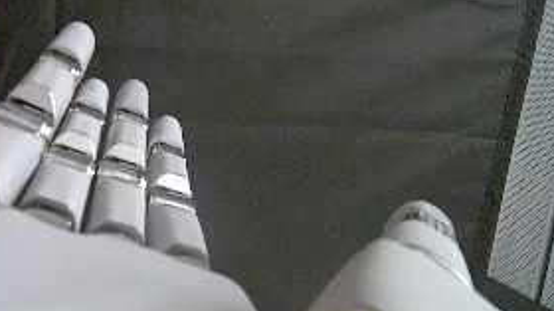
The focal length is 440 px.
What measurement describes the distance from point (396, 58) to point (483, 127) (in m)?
0.20

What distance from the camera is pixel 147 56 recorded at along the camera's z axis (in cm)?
60.8

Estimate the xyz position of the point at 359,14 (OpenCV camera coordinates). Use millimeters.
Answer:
(118, -201, 715)

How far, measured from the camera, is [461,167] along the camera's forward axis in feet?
2.75

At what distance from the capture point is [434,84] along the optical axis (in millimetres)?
786

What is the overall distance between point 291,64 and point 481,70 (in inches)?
12.85

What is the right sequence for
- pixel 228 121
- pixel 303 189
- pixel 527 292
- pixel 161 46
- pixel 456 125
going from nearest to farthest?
pixel 161 46 → pixel 228 121 → pixel 303 189 → pixel 456 125 → pixel 527 292

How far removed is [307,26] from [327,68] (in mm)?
68

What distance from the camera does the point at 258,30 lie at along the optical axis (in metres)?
0.66

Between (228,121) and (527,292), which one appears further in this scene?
(527,292)

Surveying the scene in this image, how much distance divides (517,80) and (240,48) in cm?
47.9

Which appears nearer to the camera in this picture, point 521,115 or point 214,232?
point 214,232

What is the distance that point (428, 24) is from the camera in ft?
2.50

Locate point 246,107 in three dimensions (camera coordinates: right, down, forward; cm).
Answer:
(-5.1, -6.8, 67.8)

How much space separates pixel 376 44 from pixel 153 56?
351 millimetres

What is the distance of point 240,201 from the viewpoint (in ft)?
2.31

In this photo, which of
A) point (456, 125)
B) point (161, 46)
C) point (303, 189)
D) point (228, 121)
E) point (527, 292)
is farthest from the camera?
point (527, 292)

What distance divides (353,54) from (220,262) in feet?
1.21

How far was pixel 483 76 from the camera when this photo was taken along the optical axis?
81.6 centimetres

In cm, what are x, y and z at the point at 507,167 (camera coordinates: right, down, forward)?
(37.8, 1.6, 86.9)

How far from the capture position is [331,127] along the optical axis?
2.413 feet

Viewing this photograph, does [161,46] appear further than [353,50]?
No

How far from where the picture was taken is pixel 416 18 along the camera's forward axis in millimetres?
752
